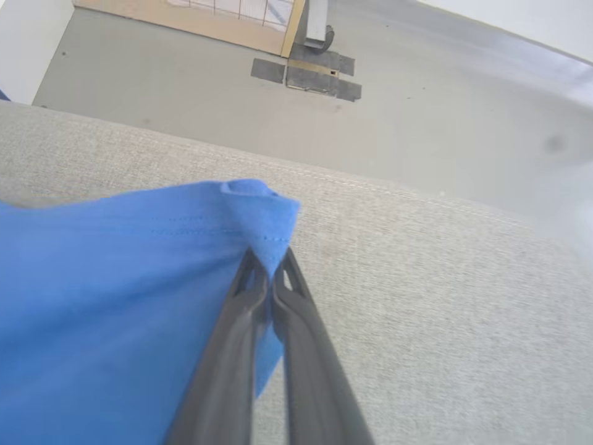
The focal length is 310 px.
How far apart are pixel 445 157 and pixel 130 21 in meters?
0.77

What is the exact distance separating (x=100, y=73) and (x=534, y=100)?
1049 millimetres

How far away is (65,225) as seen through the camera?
171 millimetres

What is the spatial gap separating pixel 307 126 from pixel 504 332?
0.52 metres

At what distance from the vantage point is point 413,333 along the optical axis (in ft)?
0.71

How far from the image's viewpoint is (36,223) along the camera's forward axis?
16.8 cm

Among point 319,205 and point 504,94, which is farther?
point 504,94

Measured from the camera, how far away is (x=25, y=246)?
16.0cm

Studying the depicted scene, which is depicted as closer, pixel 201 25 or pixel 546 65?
pixel 201 25

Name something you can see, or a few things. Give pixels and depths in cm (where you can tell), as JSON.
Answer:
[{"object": "wooden board", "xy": [208, 25], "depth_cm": 61.2}, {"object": "garment", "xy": [258, 211]}, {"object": "grey floor", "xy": [172, 92], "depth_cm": 60.4}]

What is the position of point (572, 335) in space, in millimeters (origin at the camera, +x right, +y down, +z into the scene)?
(222, 92, 264)

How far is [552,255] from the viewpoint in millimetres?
284

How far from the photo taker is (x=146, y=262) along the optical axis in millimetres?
168

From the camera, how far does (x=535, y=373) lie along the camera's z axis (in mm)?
240

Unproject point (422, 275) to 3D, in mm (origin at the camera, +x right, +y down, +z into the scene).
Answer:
(90, 38, 233)

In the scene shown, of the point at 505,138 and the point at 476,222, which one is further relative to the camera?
the point at 505,138

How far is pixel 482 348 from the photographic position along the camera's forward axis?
9.07 inches

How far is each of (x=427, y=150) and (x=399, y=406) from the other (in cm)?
62.7
